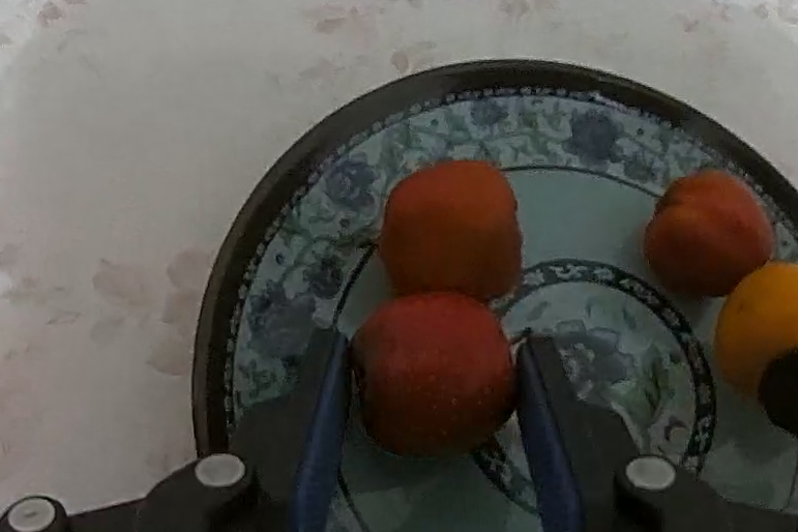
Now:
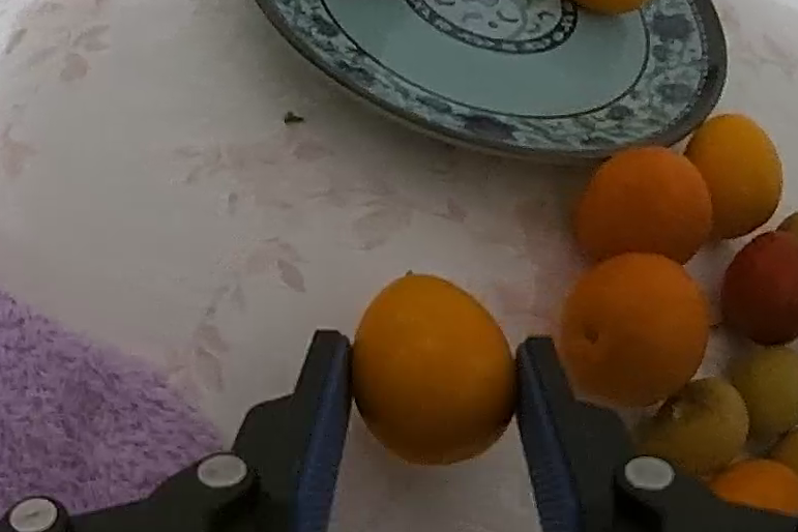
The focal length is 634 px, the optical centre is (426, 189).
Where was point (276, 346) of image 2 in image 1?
out of view
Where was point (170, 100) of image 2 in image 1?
out of view
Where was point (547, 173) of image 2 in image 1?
out of view
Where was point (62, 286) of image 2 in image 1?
out of view
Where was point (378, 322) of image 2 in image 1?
out of view
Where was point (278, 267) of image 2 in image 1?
out of view
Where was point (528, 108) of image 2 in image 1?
out of view
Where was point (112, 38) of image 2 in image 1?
out of view
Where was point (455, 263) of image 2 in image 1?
out of view
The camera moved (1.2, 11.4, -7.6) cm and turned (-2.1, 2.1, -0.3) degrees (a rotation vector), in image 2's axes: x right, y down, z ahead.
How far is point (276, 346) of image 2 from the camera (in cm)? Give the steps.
Match in image 1: out of view, so can't triangulate
Estimated depth ≈ 13.8 cm
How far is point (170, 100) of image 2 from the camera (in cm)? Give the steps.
Match in image 1: out of view, so can't triangulate
Estimated depth ≈ 16.7 cm
